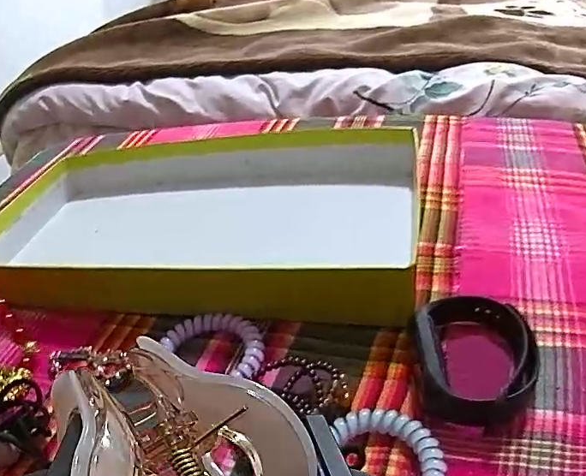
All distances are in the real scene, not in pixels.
the spot at pixel [212, 419] to the spot at pixel [152, 65] dist - 0.843 metres
range to the spot at pixel [152, 65] - 0.845 metres
the spot at pixel [397, 75] camera distance - 0.700 metres
depth of the spot at pixel [382, 267] - 0.219 metres
camera range to the spot at pixel [212, 419] - 0.102 metres
the spot at pixel [463, 187] vs the spot at pixel [49, 13] closest - the spot at pixel [463, 187]
